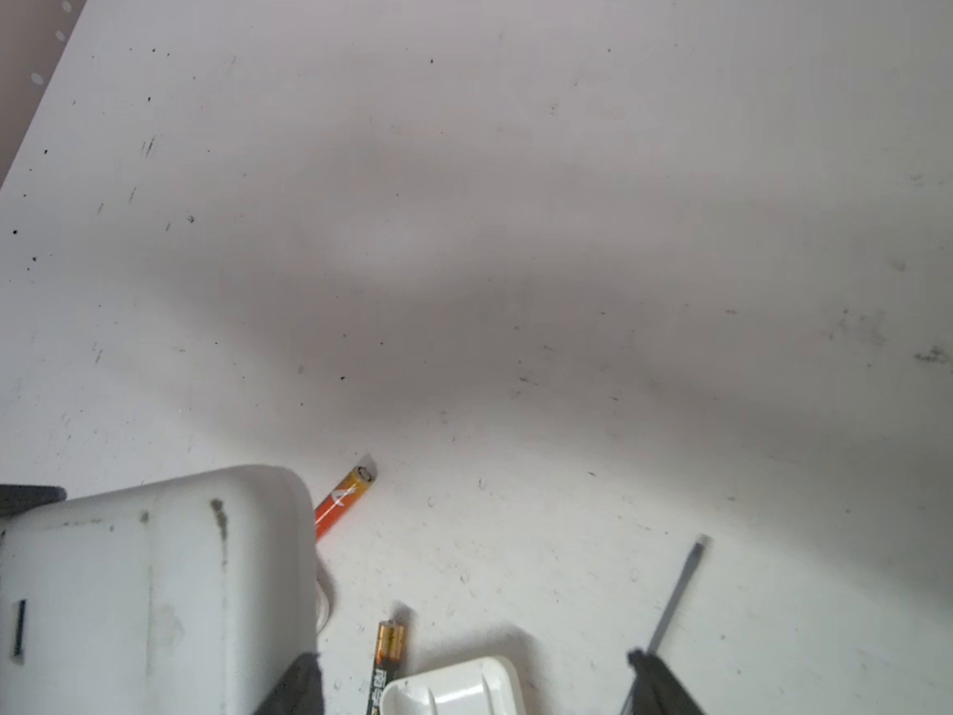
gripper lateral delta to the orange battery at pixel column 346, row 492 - left by 55 millimeters
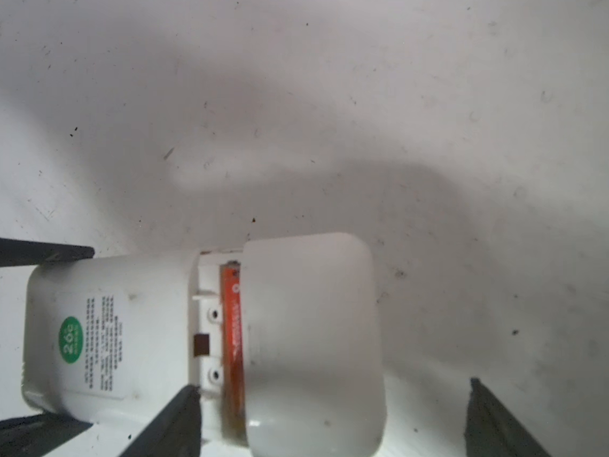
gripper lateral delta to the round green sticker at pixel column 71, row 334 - left by 92 millimeters
